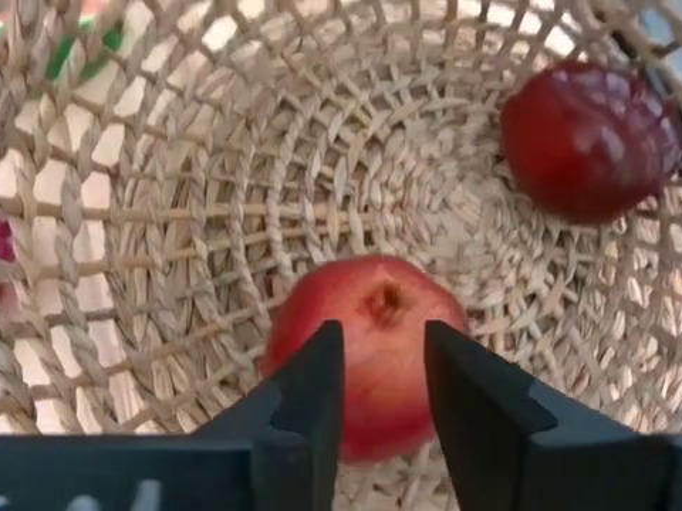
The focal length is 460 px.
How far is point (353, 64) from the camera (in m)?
0.278
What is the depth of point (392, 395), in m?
0.121
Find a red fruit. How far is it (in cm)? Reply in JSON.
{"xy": [594, 141], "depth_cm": 22.9}
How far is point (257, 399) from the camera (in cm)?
6.7
